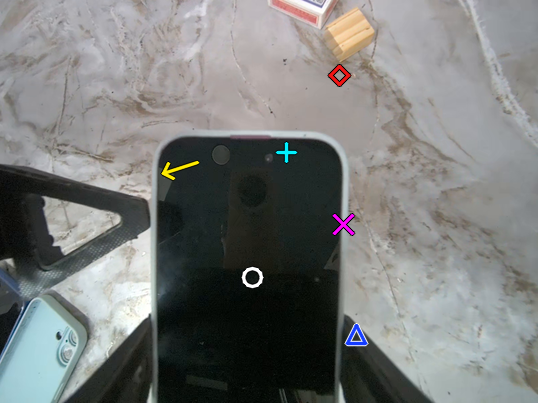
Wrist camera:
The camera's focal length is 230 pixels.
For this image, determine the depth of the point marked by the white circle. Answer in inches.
Approximately 3 inches.
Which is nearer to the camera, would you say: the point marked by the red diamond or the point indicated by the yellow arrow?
The point indicated by the yellow arrow.
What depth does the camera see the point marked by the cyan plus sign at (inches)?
Approximately 3 inches.
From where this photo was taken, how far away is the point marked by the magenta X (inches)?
Approximately 3 inches.
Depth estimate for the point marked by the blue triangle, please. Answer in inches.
Approximately 3 inches.
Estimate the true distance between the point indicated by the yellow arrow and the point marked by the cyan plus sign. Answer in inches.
Approximately 2 inches.
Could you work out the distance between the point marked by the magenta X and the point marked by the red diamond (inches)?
Approximately 7 inches.
